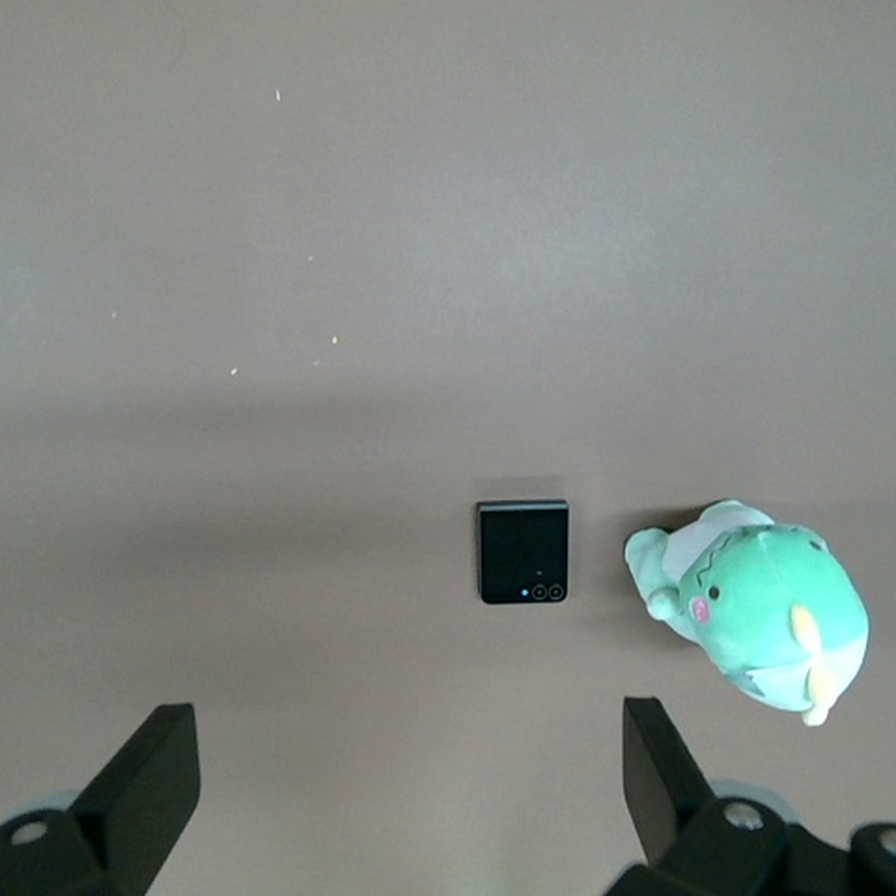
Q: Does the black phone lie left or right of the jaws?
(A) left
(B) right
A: B
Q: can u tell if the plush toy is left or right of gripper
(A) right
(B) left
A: A
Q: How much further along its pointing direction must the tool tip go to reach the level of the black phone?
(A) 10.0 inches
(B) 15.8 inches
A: B
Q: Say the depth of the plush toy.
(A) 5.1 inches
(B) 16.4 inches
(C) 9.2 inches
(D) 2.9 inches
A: B
